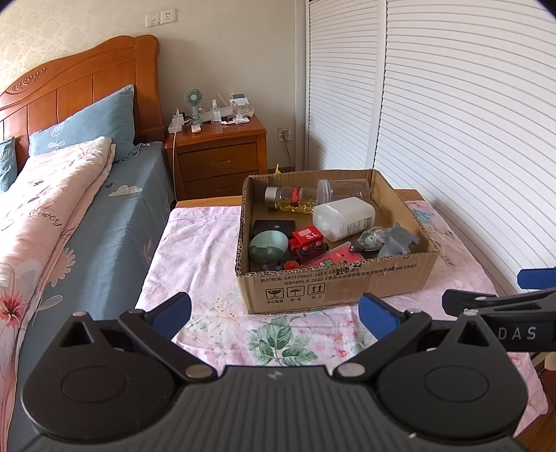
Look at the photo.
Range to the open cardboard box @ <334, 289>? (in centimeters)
29.4
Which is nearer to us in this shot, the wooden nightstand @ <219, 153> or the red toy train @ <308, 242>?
red toy train
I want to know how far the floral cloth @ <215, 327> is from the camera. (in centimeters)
30.3
